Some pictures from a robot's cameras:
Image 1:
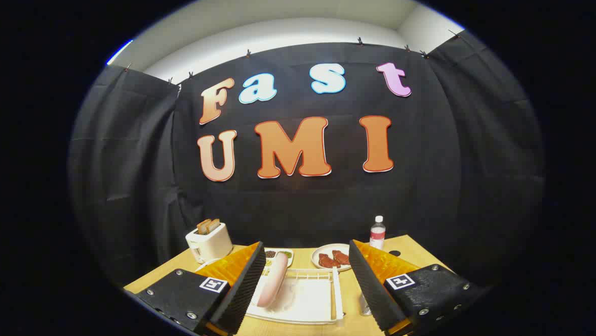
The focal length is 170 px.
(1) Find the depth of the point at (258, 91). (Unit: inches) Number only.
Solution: 31.4
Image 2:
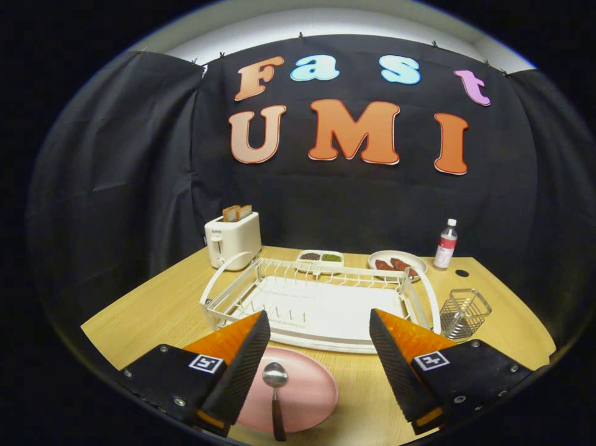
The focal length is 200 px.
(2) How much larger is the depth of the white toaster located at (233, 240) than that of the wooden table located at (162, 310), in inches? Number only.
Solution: 7.7
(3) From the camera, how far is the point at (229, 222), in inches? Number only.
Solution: 23.0
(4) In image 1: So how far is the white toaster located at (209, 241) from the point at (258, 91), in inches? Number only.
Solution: 33.5
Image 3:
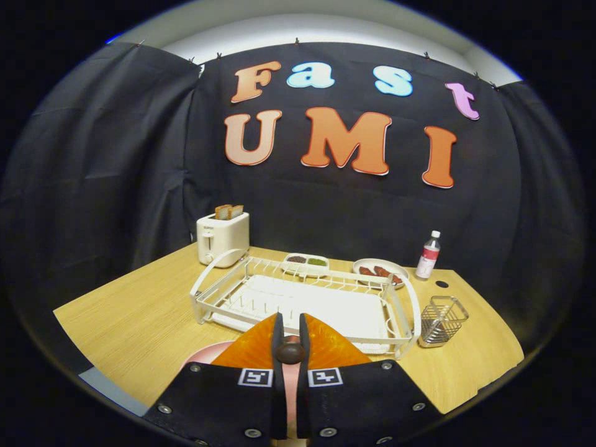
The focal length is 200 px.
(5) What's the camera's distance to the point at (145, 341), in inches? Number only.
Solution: 8.1
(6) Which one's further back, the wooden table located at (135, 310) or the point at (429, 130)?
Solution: point at (429, 130)
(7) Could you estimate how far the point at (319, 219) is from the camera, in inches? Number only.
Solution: 32.7
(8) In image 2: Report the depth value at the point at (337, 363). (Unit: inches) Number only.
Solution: 9.4
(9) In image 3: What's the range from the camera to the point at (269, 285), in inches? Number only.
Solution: 19.5
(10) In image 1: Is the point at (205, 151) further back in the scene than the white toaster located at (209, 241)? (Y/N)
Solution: Y
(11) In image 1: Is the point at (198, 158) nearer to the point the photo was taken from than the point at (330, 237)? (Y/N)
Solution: N
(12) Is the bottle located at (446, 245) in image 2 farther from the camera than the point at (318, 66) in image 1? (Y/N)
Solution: N
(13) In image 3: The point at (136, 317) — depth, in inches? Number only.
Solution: 10.2
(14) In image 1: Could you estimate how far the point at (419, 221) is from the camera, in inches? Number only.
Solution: 26.1
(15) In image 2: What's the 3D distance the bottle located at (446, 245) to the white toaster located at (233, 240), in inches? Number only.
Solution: 25.6
